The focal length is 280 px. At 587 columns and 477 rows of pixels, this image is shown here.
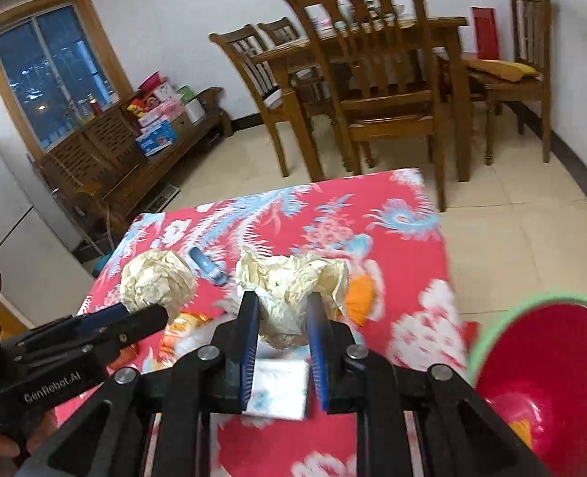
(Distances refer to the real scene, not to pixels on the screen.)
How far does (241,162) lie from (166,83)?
1.28 m

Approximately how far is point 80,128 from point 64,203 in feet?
2.68

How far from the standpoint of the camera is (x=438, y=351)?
195 millimetres

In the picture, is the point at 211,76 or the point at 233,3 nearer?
the point at 233,3

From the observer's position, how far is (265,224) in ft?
1.31

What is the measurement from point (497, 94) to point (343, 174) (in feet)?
3.00

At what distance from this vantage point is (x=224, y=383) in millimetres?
70

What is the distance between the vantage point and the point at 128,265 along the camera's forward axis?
7.08 inches

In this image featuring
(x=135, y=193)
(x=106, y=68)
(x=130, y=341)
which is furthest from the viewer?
(x=106, y=68)

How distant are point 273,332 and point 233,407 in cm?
5.0

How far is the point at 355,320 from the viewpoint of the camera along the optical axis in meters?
0.24

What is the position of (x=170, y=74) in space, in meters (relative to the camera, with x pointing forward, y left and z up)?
(2.262, 1.244, 1.664)

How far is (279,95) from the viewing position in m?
1.49

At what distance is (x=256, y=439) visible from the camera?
0.19 m

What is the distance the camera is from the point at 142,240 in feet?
1.60

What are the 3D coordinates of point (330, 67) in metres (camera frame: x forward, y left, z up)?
(0.764, -0.123, 0.548)

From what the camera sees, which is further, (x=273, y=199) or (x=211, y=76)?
(x=211, y=76)
